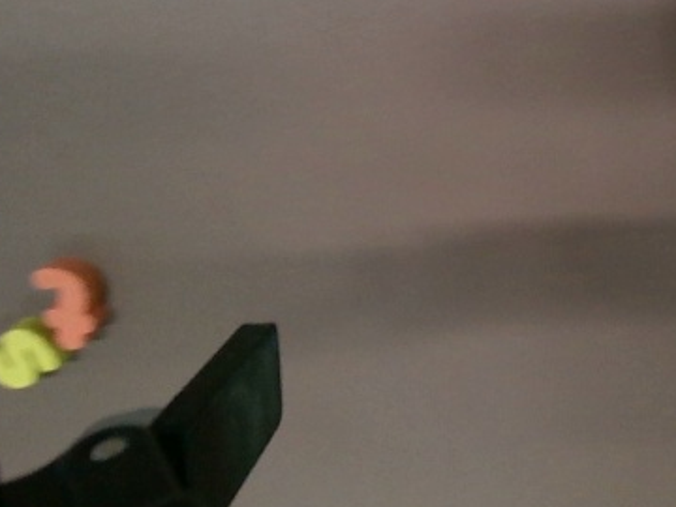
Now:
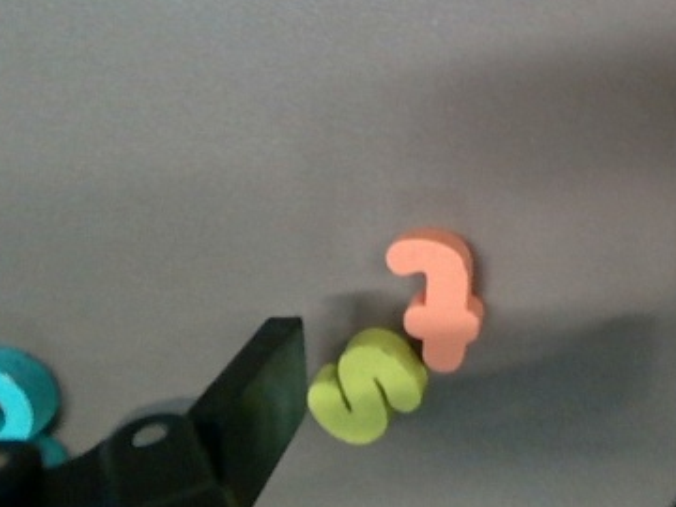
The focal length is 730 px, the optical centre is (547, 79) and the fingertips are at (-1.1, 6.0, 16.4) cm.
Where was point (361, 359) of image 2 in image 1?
[18, 337]
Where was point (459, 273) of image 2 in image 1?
[81, 290]
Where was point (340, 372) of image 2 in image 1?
[5, 343]
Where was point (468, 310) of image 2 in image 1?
[88, 314]
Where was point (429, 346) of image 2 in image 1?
[61, 333]
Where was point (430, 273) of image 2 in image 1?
[62, 289]
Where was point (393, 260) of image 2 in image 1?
[34, 280]
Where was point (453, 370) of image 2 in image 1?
[76, 349]
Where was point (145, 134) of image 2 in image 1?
out of view
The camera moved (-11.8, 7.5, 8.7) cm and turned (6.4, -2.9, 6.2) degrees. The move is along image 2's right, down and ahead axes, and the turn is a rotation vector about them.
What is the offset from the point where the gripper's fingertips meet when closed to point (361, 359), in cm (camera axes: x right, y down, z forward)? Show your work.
In image 1: (18, 337)
Lens distortion: small
Corrected for the turn = (18, 337) rotated by (-6.4, 2.9, -6.2) degrees = (83, 478)
Disparity in x = 83 - 361 = -278 px
Pixels from centre = 83 - 547 = -464 px
Depth = (focal length * move right - pixels from centre * move ahead) / disparity = (730 * (-11.8) - (-464) * 8.7) / (-278) = (-8614 - (-4036.8)) / (-278) = -4577.2 / (-278) = 16.5 cm
Right of the camera = (x - centre x) * depth / focal length = (361 - 547) * 16.5 / 730 = -4.2 cm
Down from the camera = (y - centre y) * depth / focal length = (359 - 79) * 16.5 / 730 = 6.3 cm
Offset = (right, down, depth) - fingertips = (-4.2, 6.3, 16.5) - (-1.1, 6.0, 16.4) = (-3.1, 0.3, 0.1) cm
If I closed now, would that point be between the fingertips? maybe
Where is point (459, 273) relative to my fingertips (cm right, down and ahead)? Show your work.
In image 1: (81, 290)
Lens distortion: small
Corrected for the turn = (81, 290) rotated by (-6.4, 2.9, -6.2) degrees = (143, 422)
Disparity in x = 143 - 459 = -316 px
Pixels from centre = 143 - 547 = -404 px
Depth = (focal length * move right - pixels from centre * move ahead) / disparity = (730 * (-11.8) - (-404) * 8.7) / (-316) = (-8614 - (-3514.8)) / (-316) = -5099.2 / (-316) = 16.1 cm
Right of the camera = (x - centre x) * depth / focal length = (459 - 547) * 16.1 / 730 = -1.9 cm
Down from the camera = (y - centre y) * depth / focal length = (273 - 79) * 16.1 / 730 = 4.3 cm
Offset = (right, down, depth) - fingertips = (-1.9, 4.3, 16.1) - (-1.1, 6.0, 16.4) = (-0.8, -1.7, -0.3) cm
If I closed now, would that point be between the fingertips? maybe
